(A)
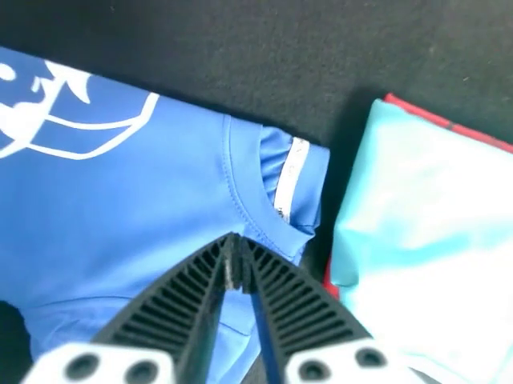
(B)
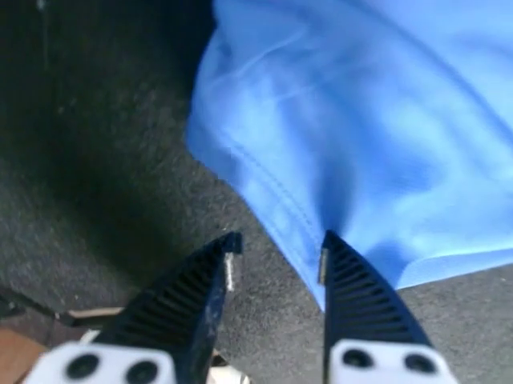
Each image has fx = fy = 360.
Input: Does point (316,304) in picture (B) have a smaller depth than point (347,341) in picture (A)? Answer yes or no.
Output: no
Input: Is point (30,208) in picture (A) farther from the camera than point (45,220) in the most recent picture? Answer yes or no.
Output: yes
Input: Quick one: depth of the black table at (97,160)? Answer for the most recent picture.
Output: 15.1 centimeters
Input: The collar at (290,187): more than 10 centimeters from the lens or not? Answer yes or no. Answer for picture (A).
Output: yes
